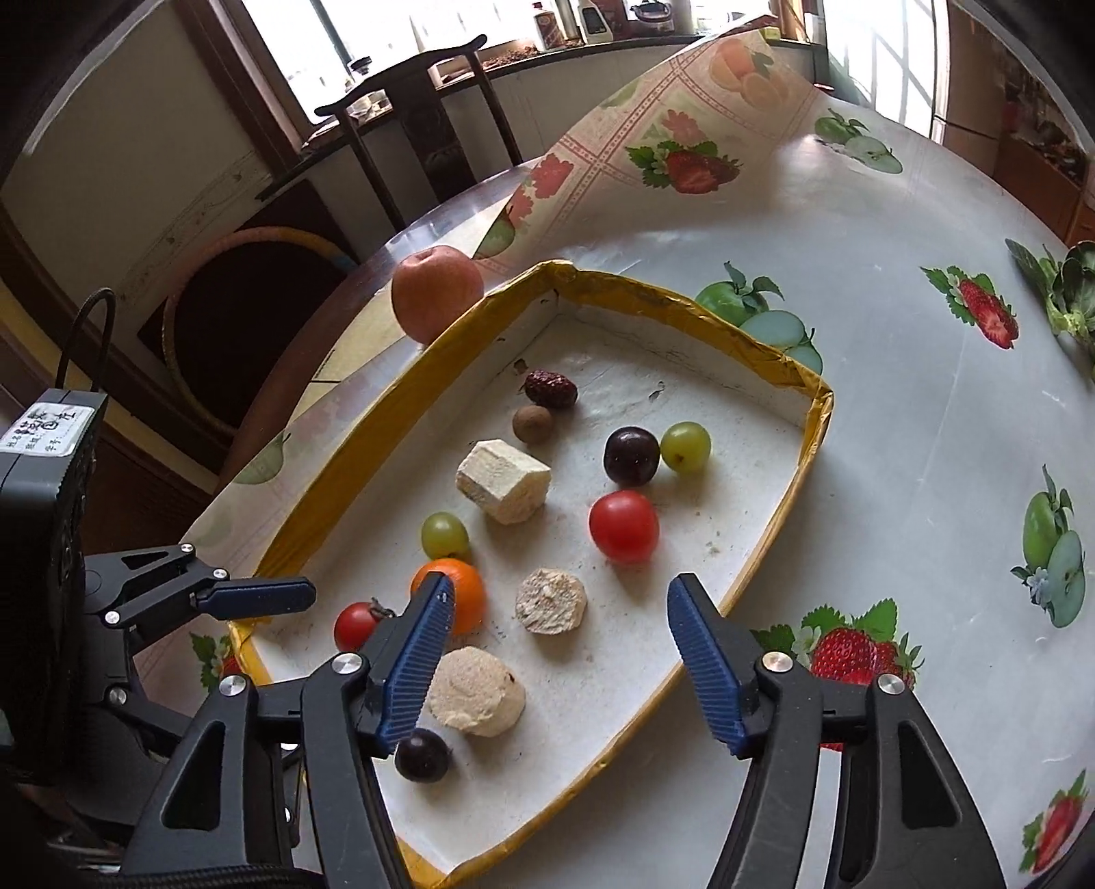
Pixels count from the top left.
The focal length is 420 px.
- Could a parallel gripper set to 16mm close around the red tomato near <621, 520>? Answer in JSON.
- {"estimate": false}
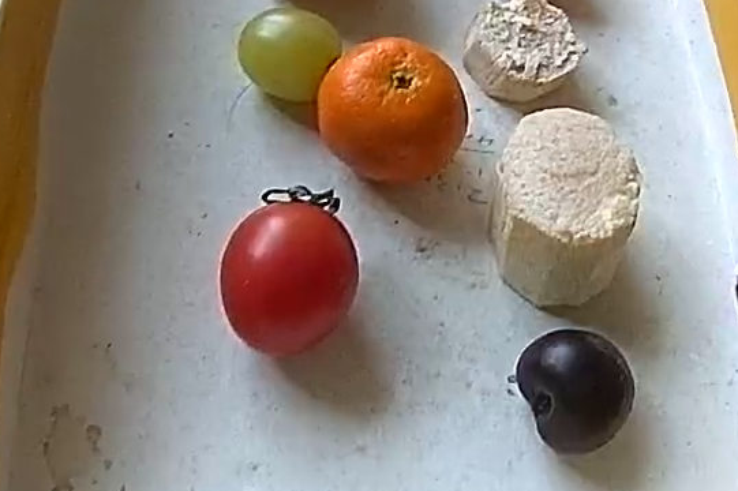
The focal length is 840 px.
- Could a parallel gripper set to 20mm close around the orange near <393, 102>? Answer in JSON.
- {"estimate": false}
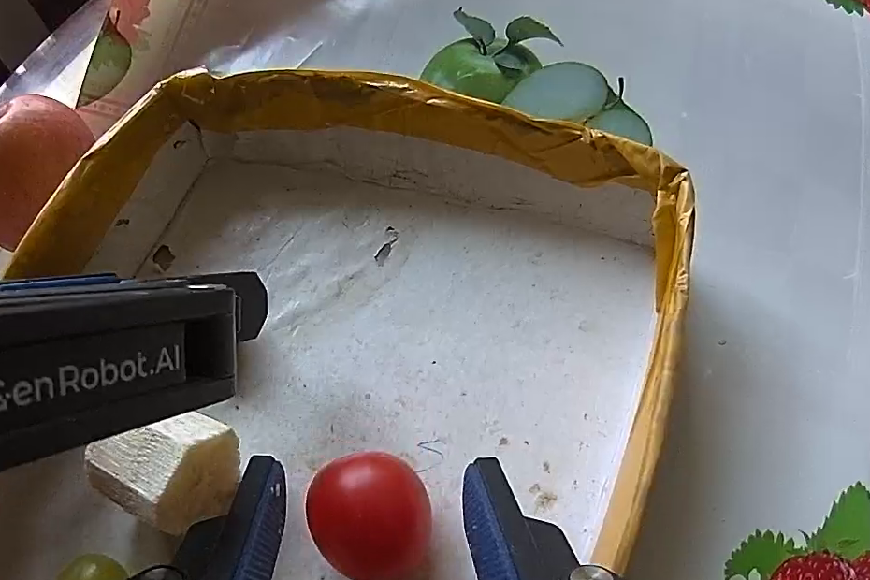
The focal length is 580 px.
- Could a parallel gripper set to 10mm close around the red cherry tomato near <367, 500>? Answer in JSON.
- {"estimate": false}
